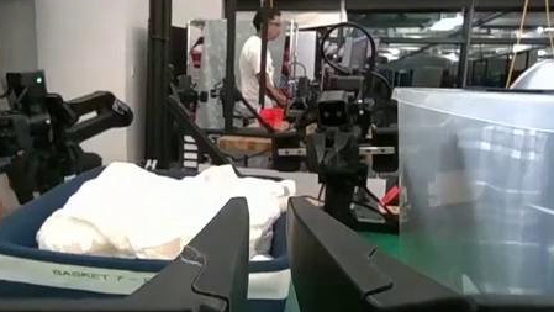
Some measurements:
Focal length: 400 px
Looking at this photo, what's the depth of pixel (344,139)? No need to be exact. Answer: Maybe 56cm.
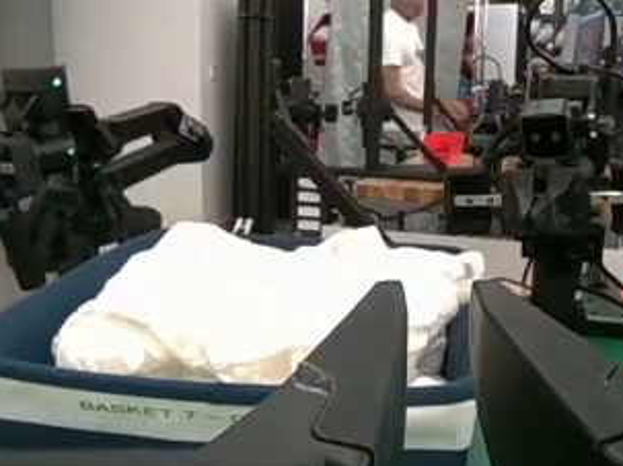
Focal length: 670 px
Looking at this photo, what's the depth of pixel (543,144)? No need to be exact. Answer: Maybe 55cm.
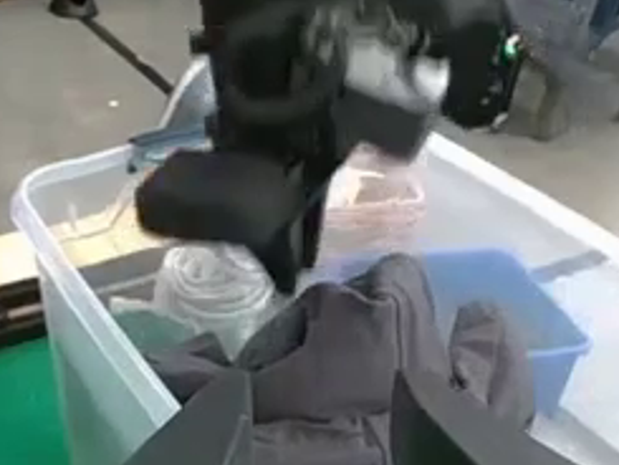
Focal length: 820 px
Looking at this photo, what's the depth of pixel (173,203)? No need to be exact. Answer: Maybe 37cm.
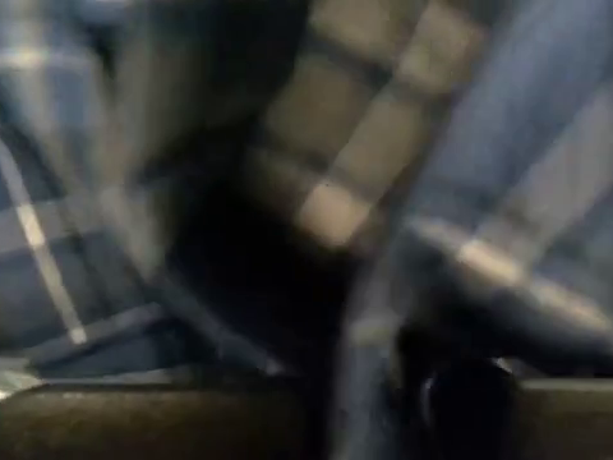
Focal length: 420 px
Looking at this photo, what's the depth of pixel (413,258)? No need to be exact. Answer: Maybe 8cm.
